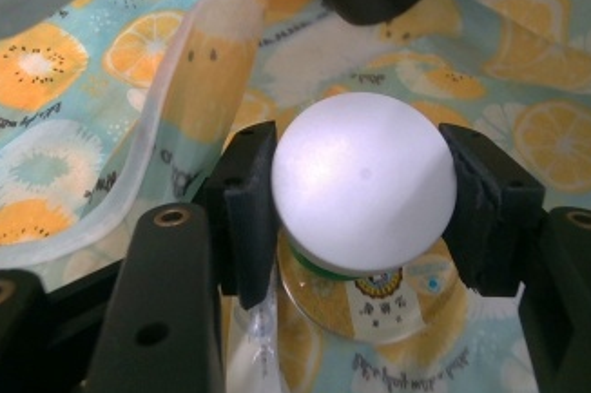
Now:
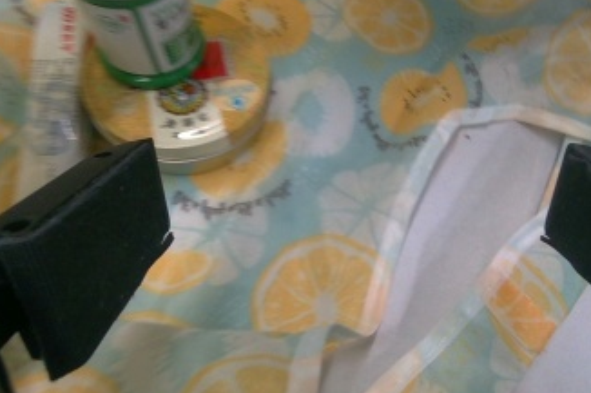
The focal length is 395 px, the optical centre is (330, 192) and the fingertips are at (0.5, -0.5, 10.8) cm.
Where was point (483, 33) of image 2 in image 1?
out of view
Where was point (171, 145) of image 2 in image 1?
[370, 336]
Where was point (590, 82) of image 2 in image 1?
out of view
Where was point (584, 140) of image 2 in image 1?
out of view
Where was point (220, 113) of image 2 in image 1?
[417, 297]
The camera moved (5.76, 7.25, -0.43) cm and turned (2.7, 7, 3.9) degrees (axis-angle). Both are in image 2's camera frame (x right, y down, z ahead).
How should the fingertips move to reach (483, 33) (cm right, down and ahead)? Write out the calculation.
Match in image 1: out of view, so can't triangulate
Depth by eye ≈ 19.7 cm
Right of the camera = (x - centre x) * depth / focal length = (483 - 330) * 19.7 / 395 = 7.6 cm
Down from the camera = (y - centre y) * depth / focal length = (33 - 192) * 19.7 / 395 = -7.9 cm
From the fingertips = (right, down, depth) - fingertips = (7.6, -7.9, 19.7) - (0.5, -0.5, 10.8) = (7.1, -7.4, 8.9) cm
If I closed now, would that point be between the fingertips? no
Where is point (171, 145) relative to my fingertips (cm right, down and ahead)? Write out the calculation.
Match in image 1: (370, 336)
Lens distortion: small
Corrected for the turn = (370, 336) rotated by (-2.7, -7, -3.9) degrees = (332, 355)
Shift in y = 355 - 145 = 210 px
Pixels from centre = 355 - 192 = 163 px
Depth = (focal length * move down - pixels from centre * move ahead) / shift = (395 * 7.25 - 163 * (-0.43)) / 210 = (2863.75 - (-70.09)) / 210 = 2933.84 / 210 = 14.0 cm
Right of the camera = (x - centre x) * depth / focal length = (171 - 330) * 14.0 / 395 = -5.6 cm
Down from the camera = (y - centre y) * depth / focal length = (145 - 192) * 14.0 / 395 = -1.7 cm
From the fingertips = (right, down, depth) - fingertips = (-5.6, -1.7, 14.0) - (0.5, -0.5, 10.8) = (-6.1, -1.2, 3.2) cm
If I closed now, would that point be between the fingertips? no
